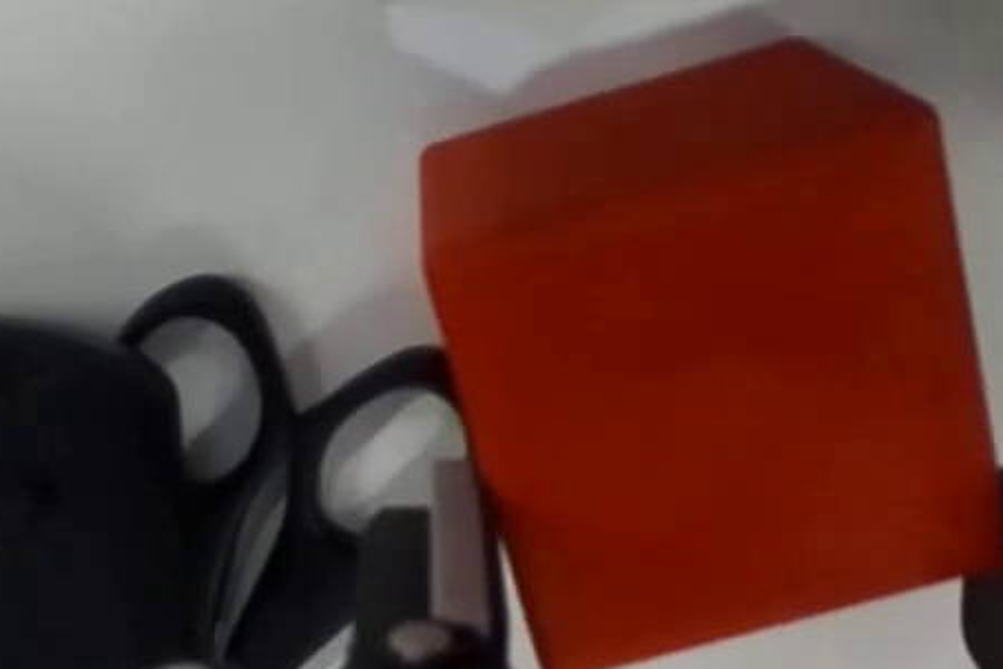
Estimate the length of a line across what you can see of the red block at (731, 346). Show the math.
Actual size ≈ 5.2 cm
Endpoints: (460, 417), (966, 286)
Size in the image = √((966 − 460)² + (417 − 286)²) = 523 px
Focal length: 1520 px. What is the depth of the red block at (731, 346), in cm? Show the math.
Distance from the camera = focal length × actual size ÷ size in the image = 1520 × 5.2 ÷ 523 = 15.1 cm
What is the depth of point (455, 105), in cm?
18.7
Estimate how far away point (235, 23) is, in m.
0.184
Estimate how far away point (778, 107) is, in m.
0.162
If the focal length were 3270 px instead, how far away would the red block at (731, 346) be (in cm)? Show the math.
Distance from the camera = focal length × actual size ÷ size in the image = 3270 × 5.2 ÷ 523 = 32.5 cm
